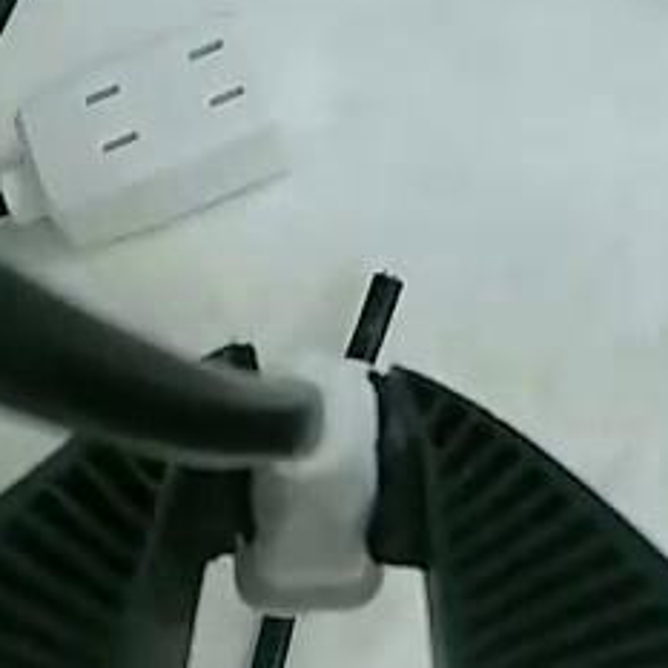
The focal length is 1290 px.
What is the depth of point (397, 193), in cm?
25.2
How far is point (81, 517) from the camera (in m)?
0.10
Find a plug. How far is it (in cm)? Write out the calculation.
Location: (161, 130)
Edges: (3, 195), (255, 91)
Size in pixels = √((255 - 3)² + (195 - 91)²) = 273 px
True size ≈ 5.4 cm
Distance = focal length × true size / size in pixels = 1290 × 5.4 / 273 = 25.5 cm
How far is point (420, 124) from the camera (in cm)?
25.9
